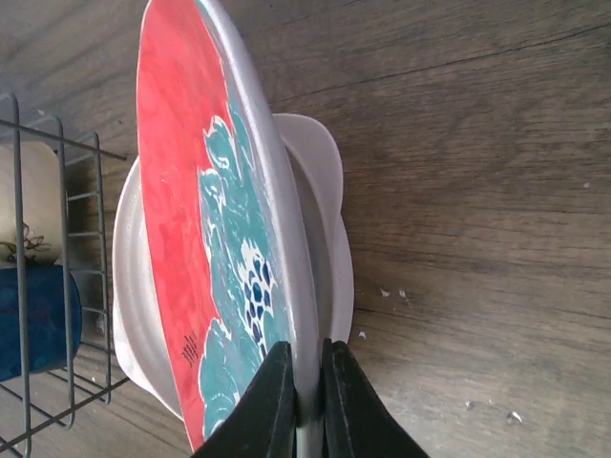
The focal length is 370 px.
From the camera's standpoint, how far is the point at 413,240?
16.7 cm

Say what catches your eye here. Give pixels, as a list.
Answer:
- whitish plate [329, 239]

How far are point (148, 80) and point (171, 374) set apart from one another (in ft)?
0.601

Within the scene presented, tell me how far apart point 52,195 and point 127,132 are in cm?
8.2

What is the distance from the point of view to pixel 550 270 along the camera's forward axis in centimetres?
13.7

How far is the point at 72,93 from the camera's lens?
350 millimetres

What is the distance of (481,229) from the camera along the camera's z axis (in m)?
0.150

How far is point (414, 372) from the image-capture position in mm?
168

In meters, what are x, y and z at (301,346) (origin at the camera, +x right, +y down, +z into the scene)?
(0.000, 0.024, 0.074)

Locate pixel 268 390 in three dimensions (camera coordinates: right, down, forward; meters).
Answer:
(-0.006, 0.029, 0.066)

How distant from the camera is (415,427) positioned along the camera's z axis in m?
0.169

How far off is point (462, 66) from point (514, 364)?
12.2 cm

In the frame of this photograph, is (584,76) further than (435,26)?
No

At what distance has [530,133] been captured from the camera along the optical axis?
139 mm

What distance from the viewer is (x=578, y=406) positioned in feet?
0.438

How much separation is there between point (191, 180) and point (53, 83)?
1.009 ft

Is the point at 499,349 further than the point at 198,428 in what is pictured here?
No

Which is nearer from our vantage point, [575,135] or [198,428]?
[575,135]
